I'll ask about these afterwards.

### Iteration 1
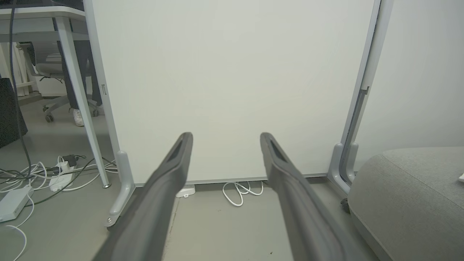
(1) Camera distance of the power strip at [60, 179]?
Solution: 34.7in
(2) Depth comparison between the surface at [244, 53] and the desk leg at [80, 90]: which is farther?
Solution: the desk leg at [80, 90]
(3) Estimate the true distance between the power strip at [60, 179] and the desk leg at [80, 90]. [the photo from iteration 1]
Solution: 20.3in
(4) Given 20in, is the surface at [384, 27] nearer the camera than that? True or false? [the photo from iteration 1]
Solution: false

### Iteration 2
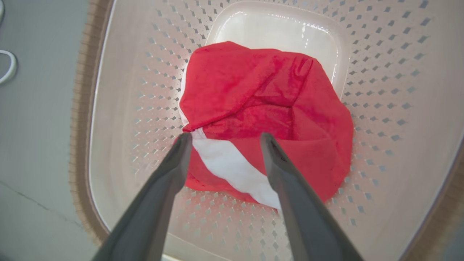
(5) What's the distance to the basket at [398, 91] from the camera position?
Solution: 5.0in
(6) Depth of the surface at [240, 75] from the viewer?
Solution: 8.2in
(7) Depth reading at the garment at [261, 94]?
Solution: 8.2in
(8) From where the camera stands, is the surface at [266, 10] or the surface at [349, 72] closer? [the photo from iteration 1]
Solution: the surface at [266, 10]
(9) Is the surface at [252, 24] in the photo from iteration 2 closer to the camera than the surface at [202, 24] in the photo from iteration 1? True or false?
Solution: true
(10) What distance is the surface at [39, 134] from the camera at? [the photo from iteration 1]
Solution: 59.5in
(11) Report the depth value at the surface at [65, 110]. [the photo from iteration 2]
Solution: 12.7in
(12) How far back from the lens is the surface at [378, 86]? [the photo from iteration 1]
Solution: 29.2in
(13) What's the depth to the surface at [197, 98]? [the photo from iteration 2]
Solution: 8.4in
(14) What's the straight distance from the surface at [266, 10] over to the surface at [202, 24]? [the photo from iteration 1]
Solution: 8.7in
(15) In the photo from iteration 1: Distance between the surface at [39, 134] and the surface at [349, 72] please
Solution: 93.3in
